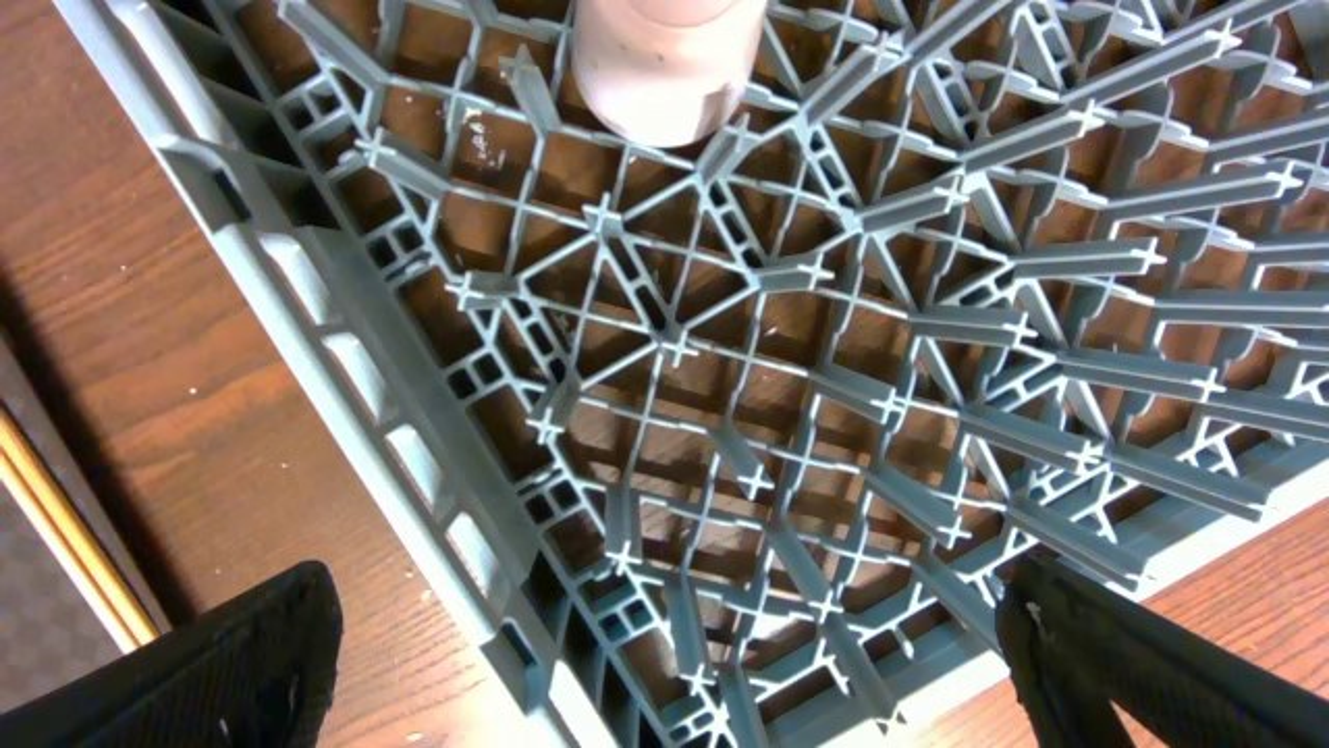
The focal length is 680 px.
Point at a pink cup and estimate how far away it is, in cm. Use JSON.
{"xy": [663, 61], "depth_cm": 20.8}
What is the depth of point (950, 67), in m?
0.29
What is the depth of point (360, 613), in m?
0.33
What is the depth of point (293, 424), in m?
0.32
